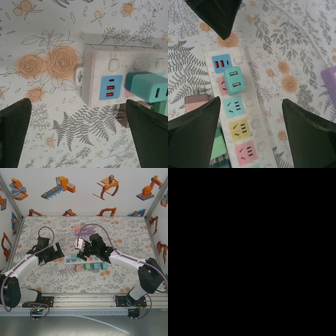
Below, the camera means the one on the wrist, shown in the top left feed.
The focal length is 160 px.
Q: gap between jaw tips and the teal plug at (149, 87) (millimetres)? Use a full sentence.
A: Distance from the claw tips to the teal plug at (149, 87) is estimated at 88 millimetres.
